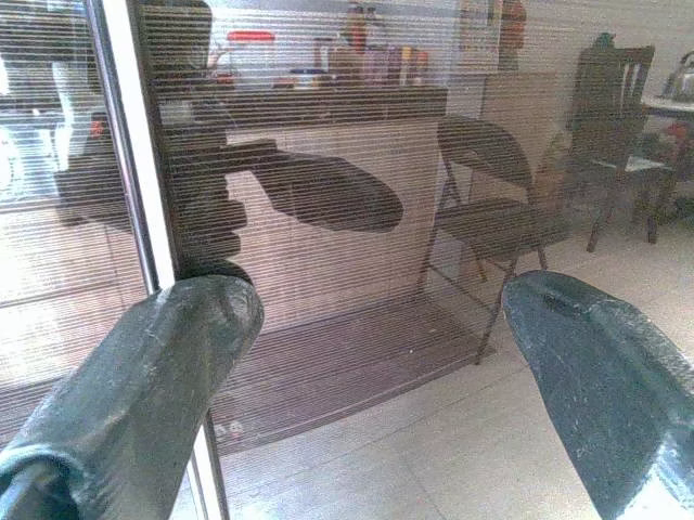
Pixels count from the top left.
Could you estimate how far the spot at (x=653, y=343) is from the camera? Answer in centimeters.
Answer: About 6.6cm.
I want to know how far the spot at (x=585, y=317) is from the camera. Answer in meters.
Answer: Its depth is about 0.071m.
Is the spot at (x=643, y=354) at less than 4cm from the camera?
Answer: Nope.
